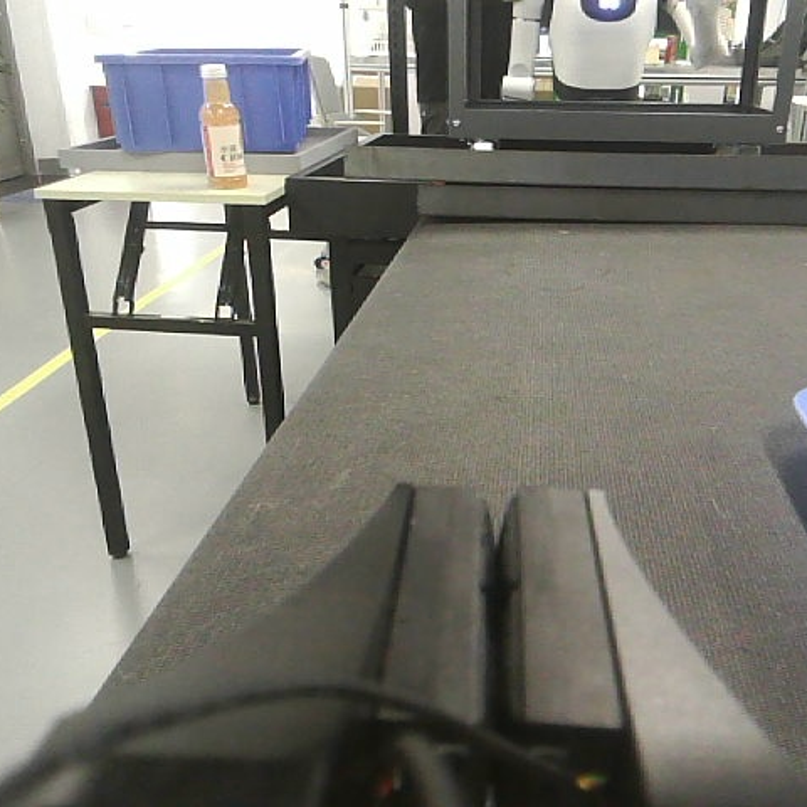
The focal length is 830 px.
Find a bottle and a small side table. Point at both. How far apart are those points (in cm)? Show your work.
Bottle: at (222, 126), depth ≈ 118.3 cm
Small side table: at (155, 189), depth ≈ 126.0 cm
Offset in the image plane ≈ 14.4 cm
Depth offset = 126.0 - 118.3 = 7.7 cm
Distance = √(offset in the image plane² + depth offset²) = √(14.4² + 7.7²) = 16.3 cm
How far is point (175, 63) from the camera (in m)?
1.339
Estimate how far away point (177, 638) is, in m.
0.321
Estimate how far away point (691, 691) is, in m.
0.077
